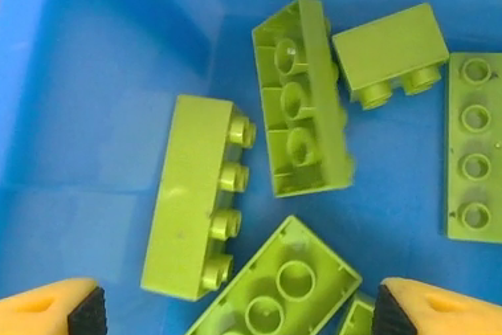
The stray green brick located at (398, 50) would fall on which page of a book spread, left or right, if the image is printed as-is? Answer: right
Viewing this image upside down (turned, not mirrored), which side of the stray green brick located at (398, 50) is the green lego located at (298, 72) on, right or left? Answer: right
